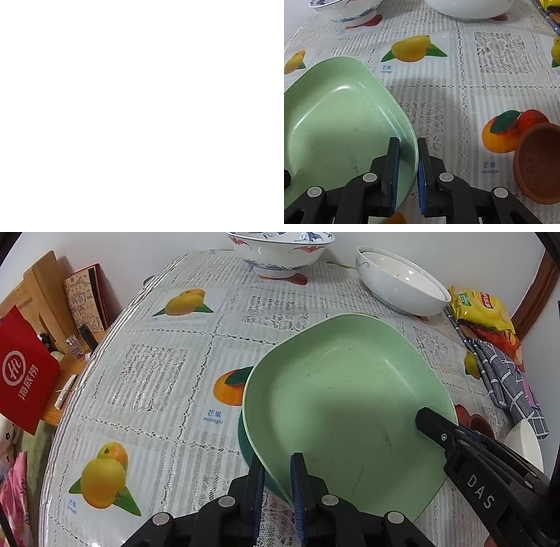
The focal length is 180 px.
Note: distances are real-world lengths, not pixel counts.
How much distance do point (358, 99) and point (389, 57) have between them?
0.10m

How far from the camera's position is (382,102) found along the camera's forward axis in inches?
5.85

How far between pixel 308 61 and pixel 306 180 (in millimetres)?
234

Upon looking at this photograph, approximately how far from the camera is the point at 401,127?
13.2cm

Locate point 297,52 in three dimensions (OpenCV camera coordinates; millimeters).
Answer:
(-267, -126, 300)

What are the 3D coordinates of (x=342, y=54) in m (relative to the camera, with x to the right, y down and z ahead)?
(-0.133, -0.096, 0.267)

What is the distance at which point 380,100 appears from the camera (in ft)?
0.49

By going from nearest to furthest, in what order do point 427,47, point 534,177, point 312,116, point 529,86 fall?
point 534,177 < point 312,116 < point 529,86 < point 427,47

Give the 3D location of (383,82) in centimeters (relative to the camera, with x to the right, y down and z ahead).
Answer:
(-4.9, -3.7, 22.0)

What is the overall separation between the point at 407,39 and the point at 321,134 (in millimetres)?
183

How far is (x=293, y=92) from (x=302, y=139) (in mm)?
50

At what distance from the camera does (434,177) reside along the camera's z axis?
3.31 inches

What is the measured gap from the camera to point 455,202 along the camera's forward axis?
66 mm

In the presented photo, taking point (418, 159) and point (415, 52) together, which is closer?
point (418, 159)

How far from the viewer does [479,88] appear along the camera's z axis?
0.647 feet

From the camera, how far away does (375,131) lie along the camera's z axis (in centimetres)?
14.7

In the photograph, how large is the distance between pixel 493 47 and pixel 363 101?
18.7 centimetres

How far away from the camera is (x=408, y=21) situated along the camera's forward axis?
0.29 meters

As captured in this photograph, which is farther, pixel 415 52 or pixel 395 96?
pixel 415 52

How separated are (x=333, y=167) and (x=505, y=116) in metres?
0.18

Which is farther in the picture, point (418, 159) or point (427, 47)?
point (427, 47)

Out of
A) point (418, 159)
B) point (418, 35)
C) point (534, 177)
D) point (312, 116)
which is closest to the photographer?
point (418, 159)

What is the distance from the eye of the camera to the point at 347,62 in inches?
5.98
